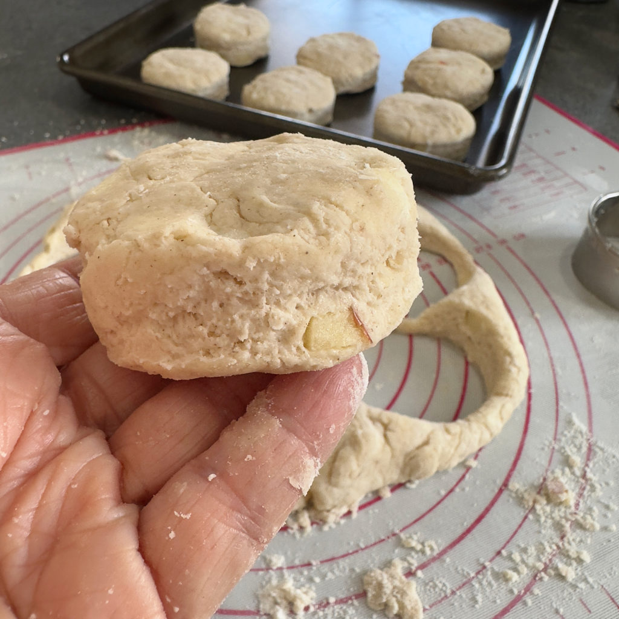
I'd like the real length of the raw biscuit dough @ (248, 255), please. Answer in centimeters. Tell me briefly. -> Measured end to end, the raw biscuit dough @ (248, 255) is approximately 6.2 centimeters.
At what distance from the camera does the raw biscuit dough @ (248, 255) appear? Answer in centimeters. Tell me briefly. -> Seen from the camera, the raw biscuit dough @ (248, 255) lies at a depth of 14.8 centimeters.
